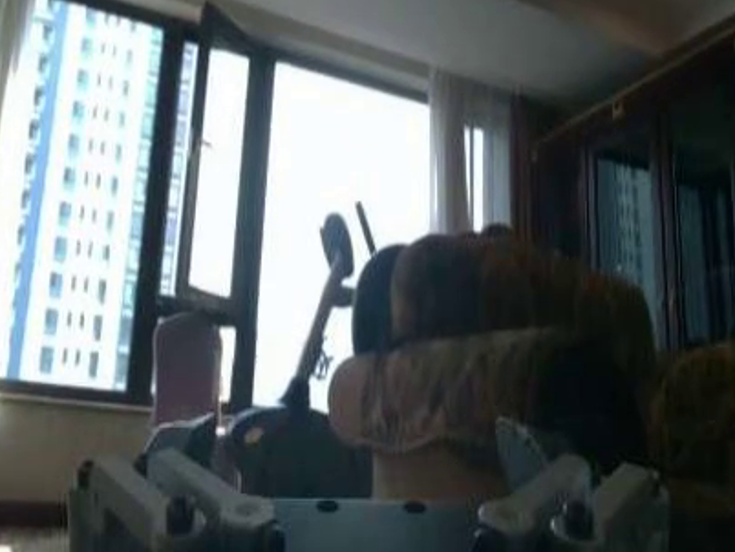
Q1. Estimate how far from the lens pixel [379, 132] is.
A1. 404 centimeters

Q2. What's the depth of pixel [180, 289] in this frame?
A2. 317 centimeters

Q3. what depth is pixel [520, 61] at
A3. 372 centimeters

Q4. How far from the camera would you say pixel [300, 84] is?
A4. 390 centimeters

